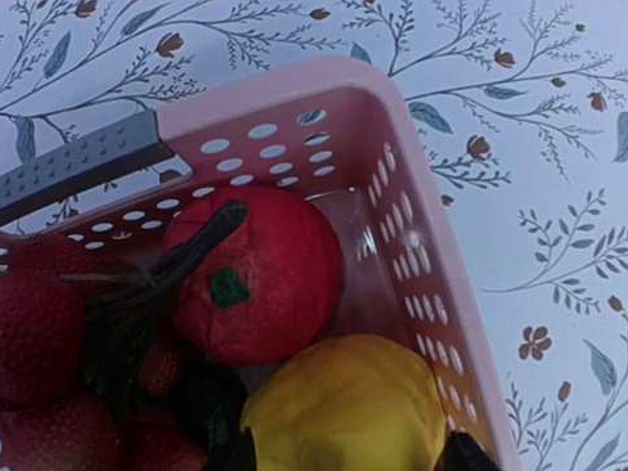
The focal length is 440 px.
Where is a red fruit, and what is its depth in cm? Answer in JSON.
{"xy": [263, 294], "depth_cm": 12.1}
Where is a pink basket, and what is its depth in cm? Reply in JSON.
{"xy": [322, 129], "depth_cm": 13.2}
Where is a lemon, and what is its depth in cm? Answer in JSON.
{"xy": [348, 427], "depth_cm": 10.3}
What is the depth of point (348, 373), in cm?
12.5
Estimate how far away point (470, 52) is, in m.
0.203
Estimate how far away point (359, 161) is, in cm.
15.9
